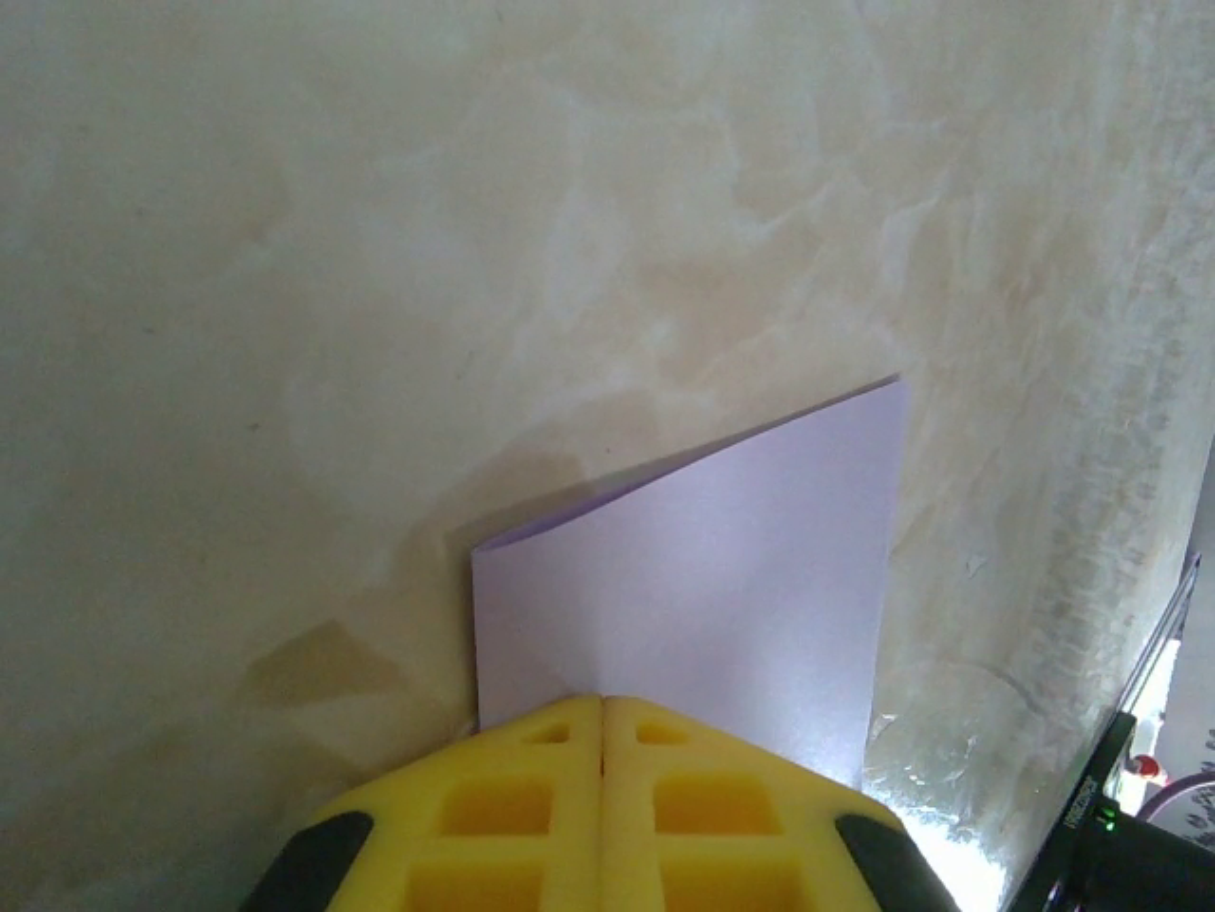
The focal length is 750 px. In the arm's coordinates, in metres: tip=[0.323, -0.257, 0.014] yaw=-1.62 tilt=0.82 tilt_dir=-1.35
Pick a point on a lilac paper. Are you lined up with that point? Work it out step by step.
Lilac paper: at (710, 589)
Spot straight below the gripper: (591, 729)
Gap right in the image: about 0.022 m
Gap up in the image: about 0.013 m
Image right, in the arm's axes = (cos(yaw), sin(yaw)) = (cos(-1.62), sin(-1.62)) = (-0.049, -0.999)
Image up, in the arm's axes = (-sin(yaw), cos(yaw)) = (0.999, -0.049)
Move = gap right * image right + gap up * image up = 0.022 * (-0.049, -0.999) + 0.013 * (0.999, -0.049) = (0.012, -0.023) m
New position = tip + move = (0.323, -0.257) + (0.012, -0.023) = (0.335, -0.280) m
Distance to move = sqrt(0.012^2 + (-0.023)^2) = 0.026 m
Lined up (within 0.02 m)? 0.026 >= 0.02, so no
